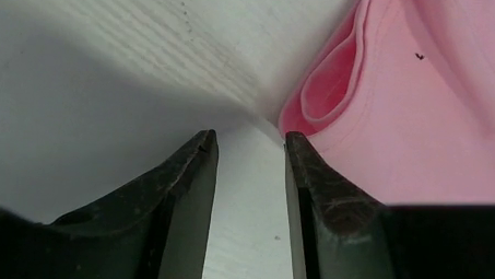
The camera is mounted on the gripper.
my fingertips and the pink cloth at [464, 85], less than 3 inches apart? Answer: no
